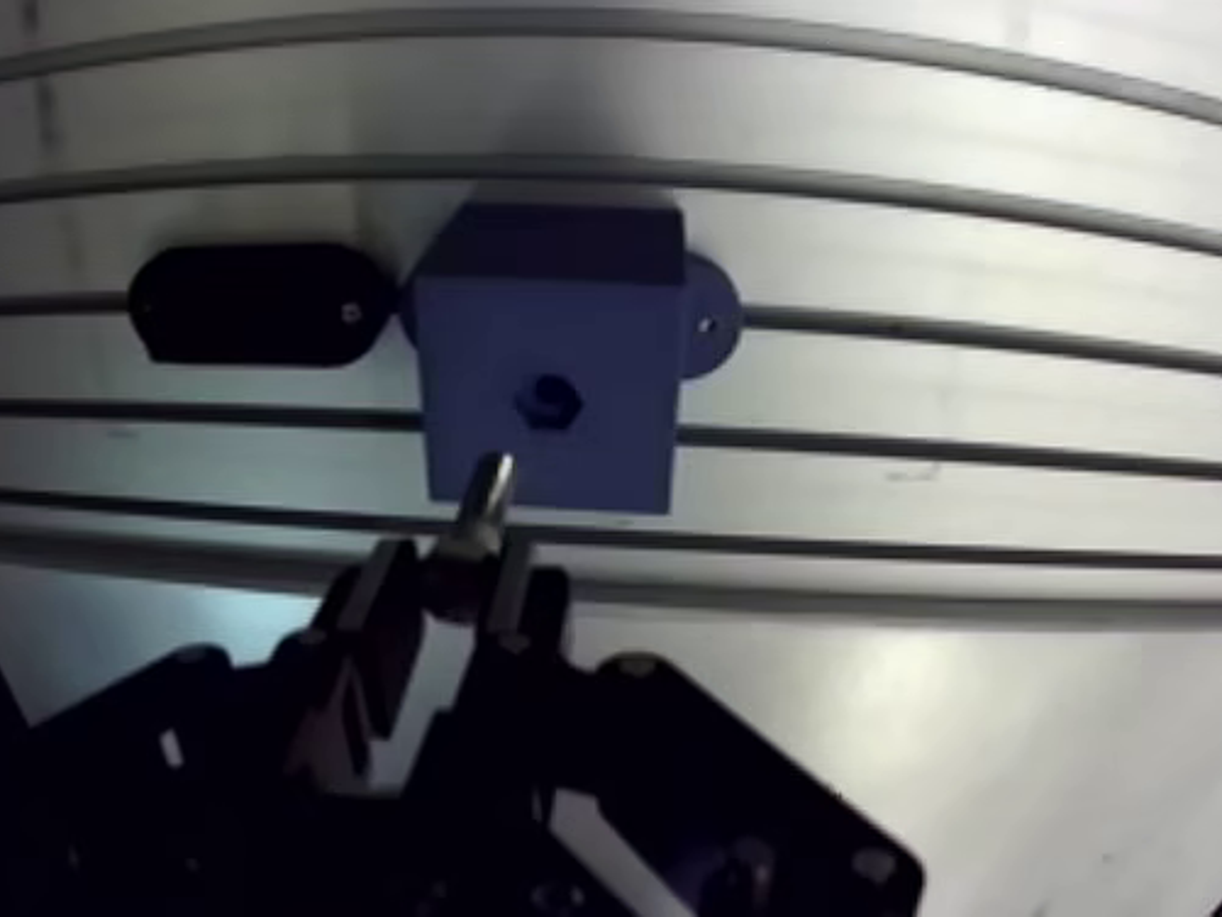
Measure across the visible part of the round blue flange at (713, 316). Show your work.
Real span ~ 3.6 cm
Edges: (713, 264), (713, 369)
Apparent span = 369 - 264 = 105 px
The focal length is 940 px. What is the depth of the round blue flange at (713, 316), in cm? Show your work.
Distance = focal length * real span / apparent span = 940 * 3.6 / 105 = 32.2 cm
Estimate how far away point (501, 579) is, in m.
0.157
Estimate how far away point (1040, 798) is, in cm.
45.2
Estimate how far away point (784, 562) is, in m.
0.384
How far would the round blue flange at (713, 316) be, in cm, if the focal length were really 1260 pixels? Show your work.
Distance = focal length * real span / apparent span = 1260 * 3.6 / 105 = 43.2 cm
